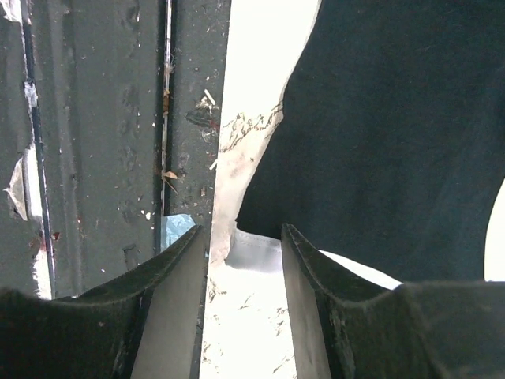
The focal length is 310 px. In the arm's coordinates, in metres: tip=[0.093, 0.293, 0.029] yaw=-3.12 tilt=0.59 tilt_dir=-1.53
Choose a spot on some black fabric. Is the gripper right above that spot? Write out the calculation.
Black fabric: pixel (383, 162)
Where the gripper would land: (243, 220)
Gap right in the picture ≈ 0.069 m
Gap up in the picture ≈ 0.032 m
Picture right, in the arm's axes = (cos(yaw), sin(yaw)) = (cos(-3.12), sin(-3.12)) = (-1.000, -0.022)
Picture up, in the arm's axes = (-sin(yaw), cos(yaw)) = (0.022, -1.000)
Move = gap right × picture right + gap up × picture up = 0.069 × (-1.000, -0.022) + 0.032 × (0.022, -1.000) = (-0.068, -0.034) m
Target = tip + move = (0.093, 0.293) + (-0.068, -0.034) = (0.025, 0.259) m
Length of the move = √((-0.068)² + (-0.034)²) = 0.076 m
Lined up (within 0.02 m)? 0.076 ≥ 0.02, so no
